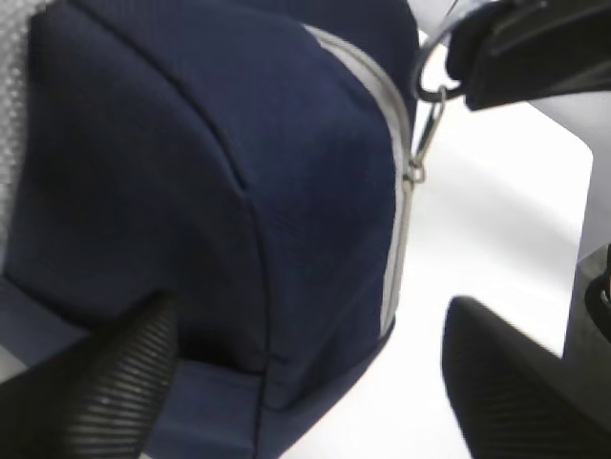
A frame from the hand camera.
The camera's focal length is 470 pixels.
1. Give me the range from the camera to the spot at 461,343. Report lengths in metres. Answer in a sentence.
The range from the camera to the spot at 461,343 is 0.108 metres.
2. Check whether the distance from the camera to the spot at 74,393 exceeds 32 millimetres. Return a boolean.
true
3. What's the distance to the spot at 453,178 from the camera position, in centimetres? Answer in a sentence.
The spot at 453,178 lies at roughly 47.8 centimetres from the camera.
